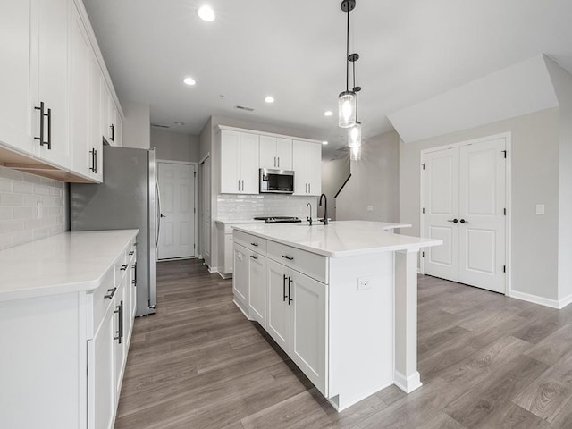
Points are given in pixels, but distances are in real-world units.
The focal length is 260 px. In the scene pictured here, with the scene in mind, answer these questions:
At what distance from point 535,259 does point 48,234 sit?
5057mm

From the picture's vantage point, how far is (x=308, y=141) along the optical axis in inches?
206

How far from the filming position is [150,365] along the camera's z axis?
1885 mm

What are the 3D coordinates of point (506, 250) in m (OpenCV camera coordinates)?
(2.92, 0.48, 3.43)

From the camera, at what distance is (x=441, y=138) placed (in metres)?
4.12

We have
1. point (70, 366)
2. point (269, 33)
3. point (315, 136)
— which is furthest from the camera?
point (315, 136)

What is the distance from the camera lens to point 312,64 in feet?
9.57

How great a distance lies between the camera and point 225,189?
4426 mm

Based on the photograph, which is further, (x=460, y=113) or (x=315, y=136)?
(x=315, y=136)

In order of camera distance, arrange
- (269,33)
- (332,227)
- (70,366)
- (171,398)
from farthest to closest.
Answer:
1. (332,227)
2. (269,33)
3. (171,398)
4. (70,366)

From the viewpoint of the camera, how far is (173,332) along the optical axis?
7.86 feet

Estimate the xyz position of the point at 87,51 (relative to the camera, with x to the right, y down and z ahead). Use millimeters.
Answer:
(-1510, -1239, 1966)

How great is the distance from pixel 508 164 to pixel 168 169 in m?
5.86

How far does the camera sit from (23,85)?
1.11 m

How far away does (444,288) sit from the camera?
146 inches

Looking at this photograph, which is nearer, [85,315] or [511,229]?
[85,315]

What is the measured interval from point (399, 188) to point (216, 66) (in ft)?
12.9

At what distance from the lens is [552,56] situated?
2695 millimetres

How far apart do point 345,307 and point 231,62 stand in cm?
280

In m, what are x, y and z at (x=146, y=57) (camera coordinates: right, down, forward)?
(-1.52, -1.70, 2.81)

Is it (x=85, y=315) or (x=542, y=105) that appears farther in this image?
(x=542, y=105)

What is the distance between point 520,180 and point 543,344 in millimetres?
2020

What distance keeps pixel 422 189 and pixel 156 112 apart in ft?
15.5
